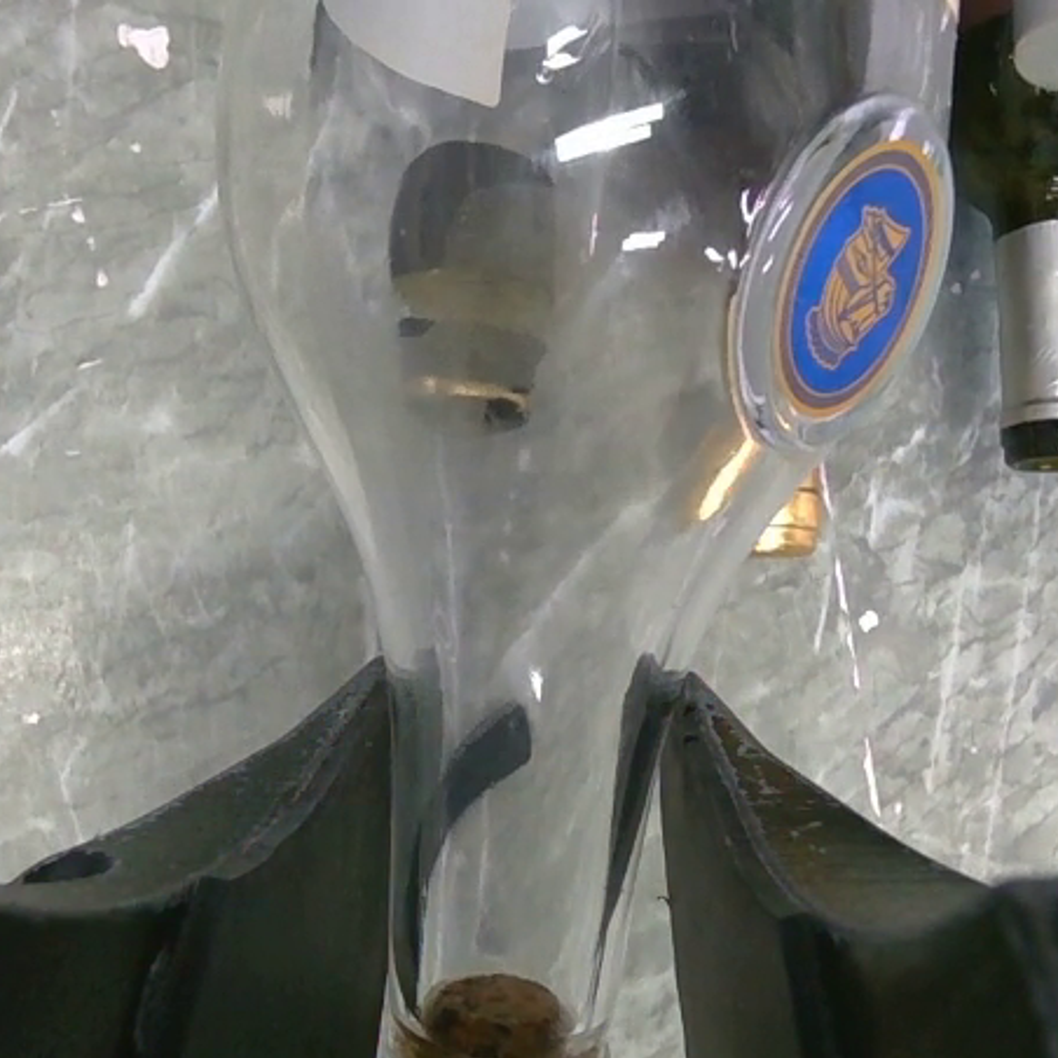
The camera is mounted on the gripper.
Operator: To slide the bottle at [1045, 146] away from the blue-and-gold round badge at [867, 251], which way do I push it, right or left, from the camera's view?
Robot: Right.
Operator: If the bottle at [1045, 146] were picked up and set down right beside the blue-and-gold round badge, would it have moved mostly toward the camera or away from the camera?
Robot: Toward the camera.
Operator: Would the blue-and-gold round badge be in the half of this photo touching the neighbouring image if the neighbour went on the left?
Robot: No.
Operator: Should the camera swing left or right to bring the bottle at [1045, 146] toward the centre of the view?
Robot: Right.
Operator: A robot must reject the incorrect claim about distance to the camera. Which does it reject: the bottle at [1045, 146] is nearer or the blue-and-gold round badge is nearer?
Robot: The bottle is nearer.
